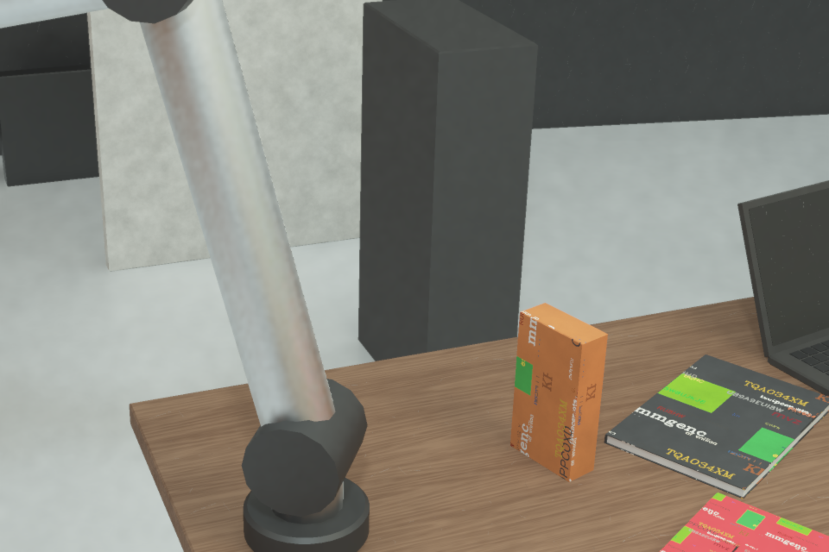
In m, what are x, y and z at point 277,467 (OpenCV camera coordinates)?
(-0.125, 0.175, 1.219)

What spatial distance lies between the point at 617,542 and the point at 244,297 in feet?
1.46

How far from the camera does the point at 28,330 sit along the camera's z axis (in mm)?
3458

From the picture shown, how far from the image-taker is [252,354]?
3.920 feet

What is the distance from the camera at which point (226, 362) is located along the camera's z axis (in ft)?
10.95

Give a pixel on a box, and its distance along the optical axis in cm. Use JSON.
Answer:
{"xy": [558, 391], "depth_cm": 137.4}

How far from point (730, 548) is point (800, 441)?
0.862 ft

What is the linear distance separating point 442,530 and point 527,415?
0.17 m

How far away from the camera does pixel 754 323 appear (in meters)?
1.75

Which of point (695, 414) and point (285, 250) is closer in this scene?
point (285, 250)

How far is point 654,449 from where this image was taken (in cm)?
143.9

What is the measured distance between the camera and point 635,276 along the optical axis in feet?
12.72

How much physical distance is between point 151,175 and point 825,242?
2.39m

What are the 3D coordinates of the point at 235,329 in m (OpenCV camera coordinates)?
(-0.161, 0.048, 1.197)

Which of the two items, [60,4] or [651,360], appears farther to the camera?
[651,360]

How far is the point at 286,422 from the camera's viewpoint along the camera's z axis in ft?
3.98

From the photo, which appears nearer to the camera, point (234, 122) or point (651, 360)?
point (234, 122)

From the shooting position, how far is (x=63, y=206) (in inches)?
166.13
